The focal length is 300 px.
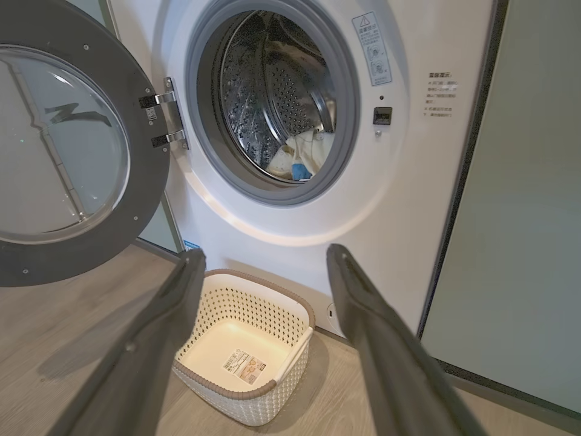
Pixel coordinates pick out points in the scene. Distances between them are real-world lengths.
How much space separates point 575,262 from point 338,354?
16.90 inches

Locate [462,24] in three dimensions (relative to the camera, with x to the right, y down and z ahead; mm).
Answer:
(161, -182, 284)

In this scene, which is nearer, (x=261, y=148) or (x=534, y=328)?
(x=534, y=328)

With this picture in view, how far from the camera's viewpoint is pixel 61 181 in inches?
17.80

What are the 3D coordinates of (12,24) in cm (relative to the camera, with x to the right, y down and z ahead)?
(-36.7, -25.7, 34.3)

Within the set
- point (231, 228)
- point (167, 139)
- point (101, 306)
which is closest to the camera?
point (167, 139)

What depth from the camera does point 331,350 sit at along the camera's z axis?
633 millimetres

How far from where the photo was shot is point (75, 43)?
39.8 cm

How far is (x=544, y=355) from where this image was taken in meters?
0.42

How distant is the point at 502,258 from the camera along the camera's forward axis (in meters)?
0.38

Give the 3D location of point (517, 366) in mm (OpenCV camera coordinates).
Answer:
(331, 216, 447)

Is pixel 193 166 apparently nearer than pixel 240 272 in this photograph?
Yes

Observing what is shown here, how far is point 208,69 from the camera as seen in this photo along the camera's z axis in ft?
1.66

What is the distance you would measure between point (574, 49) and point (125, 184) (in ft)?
1.99

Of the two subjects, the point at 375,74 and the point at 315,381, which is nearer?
the point at 375,74

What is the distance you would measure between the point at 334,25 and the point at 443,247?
31.5 centimetres

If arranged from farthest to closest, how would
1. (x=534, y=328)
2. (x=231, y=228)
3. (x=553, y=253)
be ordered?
(x=231, y=228)
(x=534, y=328)
(x=553, y=253)

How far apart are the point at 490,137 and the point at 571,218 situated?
4.74 inches

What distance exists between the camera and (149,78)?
0.53 m

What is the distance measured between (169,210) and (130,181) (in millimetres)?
252

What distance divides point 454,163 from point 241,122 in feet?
1.39

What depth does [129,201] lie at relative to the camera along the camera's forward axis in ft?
1.75

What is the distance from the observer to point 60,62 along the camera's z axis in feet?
1.29
